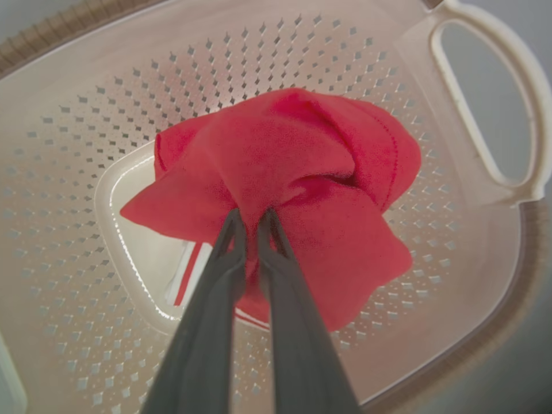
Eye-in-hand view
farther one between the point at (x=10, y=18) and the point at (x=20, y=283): the point at (x=10, y=18)
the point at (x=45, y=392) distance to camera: 13 centimeters
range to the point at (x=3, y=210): 15 centimeters
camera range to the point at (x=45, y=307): 16 centimeters
